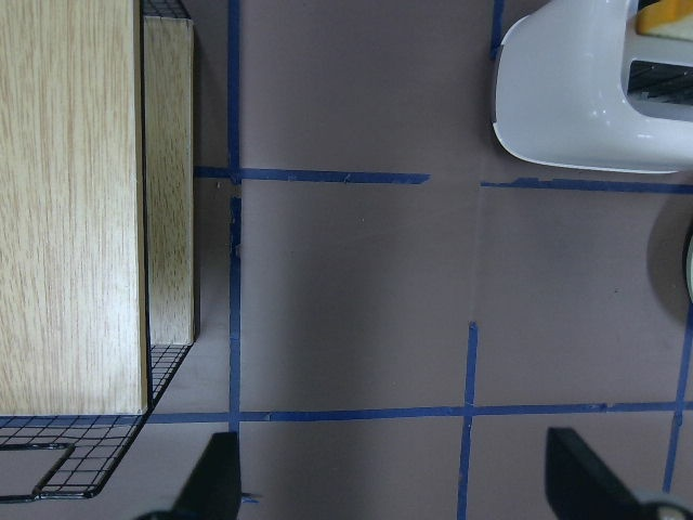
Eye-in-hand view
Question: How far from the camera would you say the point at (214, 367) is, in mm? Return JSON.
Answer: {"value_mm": 491}

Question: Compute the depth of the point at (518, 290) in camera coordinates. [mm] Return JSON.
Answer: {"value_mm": 517}

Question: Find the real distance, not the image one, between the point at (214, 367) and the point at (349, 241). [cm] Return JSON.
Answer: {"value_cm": 18.1}

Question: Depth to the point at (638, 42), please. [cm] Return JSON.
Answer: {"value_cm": 33.2}

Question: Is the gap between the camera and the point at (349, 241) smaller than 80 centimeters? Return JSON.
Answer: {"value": true}

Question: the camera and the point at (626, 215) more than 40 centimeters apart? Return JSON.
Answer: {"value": true}

